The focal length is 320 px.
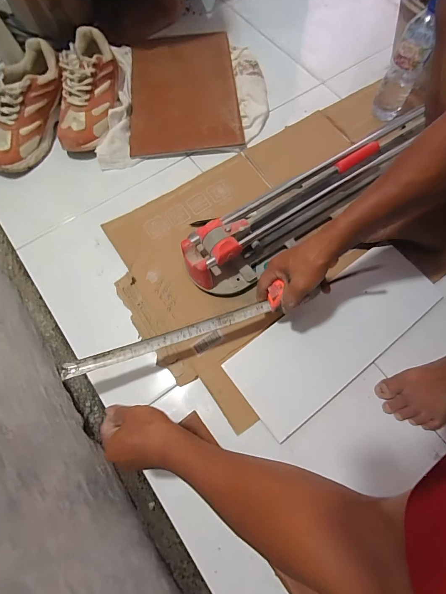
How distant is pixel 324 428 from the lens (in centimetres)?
49.8

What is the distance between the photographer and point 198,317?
1.887 ft

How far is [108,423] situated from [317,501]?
295 millimetres

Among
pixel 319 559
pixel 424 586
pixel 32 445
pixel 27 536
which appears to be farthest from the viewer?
pixel 32 445

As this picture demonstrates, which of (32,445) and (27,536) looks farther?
(32,445)

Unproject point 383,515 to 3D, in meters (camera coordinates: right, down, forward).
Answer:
(0.114, 0.155, 0.218)

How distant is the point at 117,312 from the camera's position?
0.592 m

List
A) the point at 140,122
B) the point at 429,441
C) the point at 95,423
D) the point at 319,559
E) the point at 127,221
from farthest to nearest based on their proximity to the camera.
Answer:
the point at 140,122, the point at 127,221, the point at 95,423, the point at 429,441, the point at 319,559

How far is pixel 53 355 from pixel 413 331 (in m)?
0.651

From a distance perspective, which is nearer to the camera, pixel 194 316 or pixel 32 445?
pixel 32 445

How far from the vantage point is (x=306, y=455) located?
0.479 meters

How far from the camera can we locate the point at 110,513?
0.420 metres

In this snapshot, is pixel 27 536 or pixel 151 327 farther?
pixel 151 327

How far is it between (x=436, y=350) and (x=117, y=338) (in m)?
0.564

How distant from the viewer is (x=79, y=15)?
83.1 centimetres

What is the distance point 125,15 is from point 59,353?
2.893ft

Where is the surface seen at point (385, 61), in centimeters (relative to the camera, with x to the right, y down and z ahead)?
(43.0, -62.0, 81.1)

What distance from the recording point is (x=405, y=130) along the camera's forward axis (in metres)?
0.680

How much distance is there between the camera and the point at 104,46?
28.99 inches

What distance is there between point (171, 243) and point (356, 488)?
1.700 ft

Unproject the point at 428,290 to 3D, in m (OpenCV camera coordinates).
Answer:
(0.385, -0.012, 0.573)

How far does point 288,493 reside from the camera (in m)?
0.249

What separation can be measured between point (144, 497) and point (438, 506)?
450mm
